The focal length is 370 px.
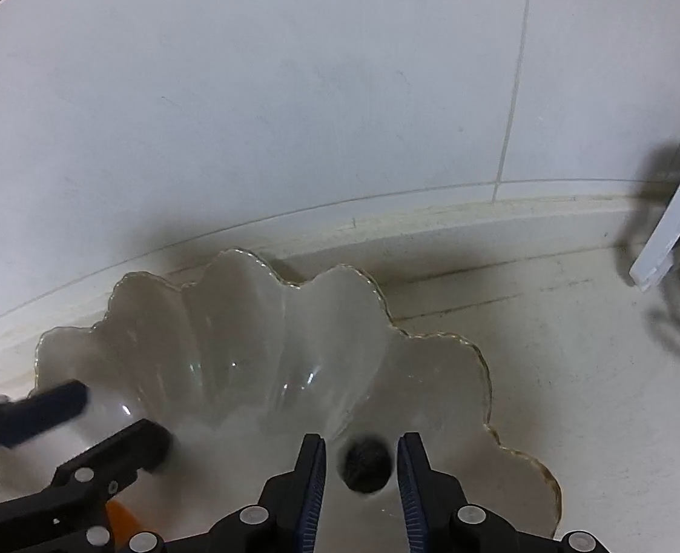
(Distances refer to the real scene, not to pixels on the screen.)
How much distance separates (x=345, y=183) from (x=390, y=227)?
4.0cm

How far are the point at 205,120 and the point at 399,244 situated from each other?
13.3cm

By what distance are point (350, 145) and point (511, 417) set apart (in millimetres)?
169

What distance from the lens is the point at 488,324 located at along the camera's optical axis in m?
0.221

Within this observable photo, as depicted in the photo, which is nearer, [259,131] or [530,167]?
[259,131]

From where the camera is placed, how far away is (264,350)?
0.594 ft

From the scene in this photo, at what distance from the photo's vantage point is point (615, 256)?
0.254 meters

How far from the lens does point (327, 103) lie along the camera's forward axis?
0.167 metres

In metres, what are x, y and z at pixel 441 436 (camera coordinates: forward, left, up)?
(0.133, -0.040, -0.062)

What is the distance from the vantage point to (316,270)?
225 mm

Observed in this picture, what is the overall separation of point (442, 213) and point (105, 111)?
198mm

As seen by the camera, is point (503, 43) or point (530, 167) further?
point (530, 167)

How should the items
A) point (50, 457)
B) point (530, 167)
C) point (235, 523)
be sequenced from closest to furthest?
point (235, 523) → point (50, 457) → point (530, 167)

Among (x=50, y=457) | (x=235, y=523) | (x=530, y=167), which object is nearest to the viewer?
(x=235, y=523)

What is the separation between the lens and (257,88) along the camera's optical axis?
15.5 cm

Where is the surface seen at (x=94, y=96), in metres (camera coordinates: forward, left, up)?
(0.131, 0.113, 0.089)

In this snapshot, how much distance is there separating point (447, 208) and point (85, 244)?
223mm

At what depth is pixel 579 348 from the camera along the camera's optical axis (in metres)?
0.202

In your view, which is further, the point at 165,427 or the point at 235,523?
the point at 165,427

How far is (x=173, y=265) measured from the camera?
0.710 ft

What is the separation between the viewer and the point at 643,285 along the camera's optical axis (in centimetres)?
22.1

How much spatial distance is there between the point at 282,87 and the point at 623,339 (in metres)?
0.260

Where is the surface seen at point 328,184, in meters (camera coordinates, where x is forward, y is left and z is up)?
(0.203, 0.007, 0.051)
